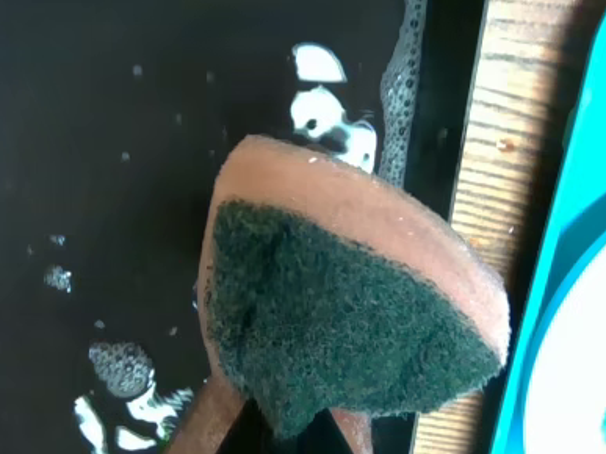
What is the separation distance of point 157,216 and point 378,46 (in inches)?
3.69

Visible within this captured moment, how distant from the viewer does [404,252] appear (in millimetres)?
85

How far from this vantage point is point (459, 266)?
90 millimetres

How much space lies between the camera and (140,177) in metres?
0.173

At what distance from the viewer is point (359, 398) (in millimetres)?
86

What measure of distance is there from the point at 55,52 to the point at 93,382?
11.7 cm

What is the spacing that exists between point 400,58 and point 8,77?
0.424 ft

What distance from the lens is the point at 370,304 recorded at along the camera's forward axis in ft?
0.272

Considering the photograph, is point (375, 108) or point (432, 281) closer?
point (432, 281)

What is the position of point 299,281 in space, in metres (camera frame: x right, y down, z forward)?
(-0.001, 0.009, 0.083)

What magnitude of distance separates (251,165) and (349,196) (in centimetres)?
1.9

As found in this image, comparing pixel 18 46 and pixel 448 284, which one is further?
pixel 18 46

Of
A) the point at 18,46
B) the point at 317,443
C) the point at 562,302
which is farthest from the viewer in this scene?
the point at 562,302

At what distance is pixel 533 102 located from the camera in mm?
181

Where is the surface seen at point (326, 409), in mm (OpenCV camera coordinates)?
(4, 31, 86)

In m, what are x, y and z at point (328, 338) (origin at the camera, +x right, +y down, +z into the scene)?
(0.004, 0.018, 0.083)

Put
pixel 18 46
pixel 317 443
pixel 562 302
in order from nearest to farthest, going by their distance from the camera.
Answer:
pixel 317 443, pixel 18 46, pixel 562 302

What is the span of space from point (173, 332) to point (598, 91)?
0.562ft

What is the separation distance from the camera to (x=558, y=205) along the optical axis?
175mm

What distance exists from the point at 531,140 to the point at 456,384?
0.124 metres

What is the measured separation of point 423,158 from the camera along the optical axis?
17.5 centimetres

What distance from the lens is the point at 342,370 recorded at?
0.084 meters

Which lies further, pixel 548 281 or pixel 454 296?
pixel 548 281
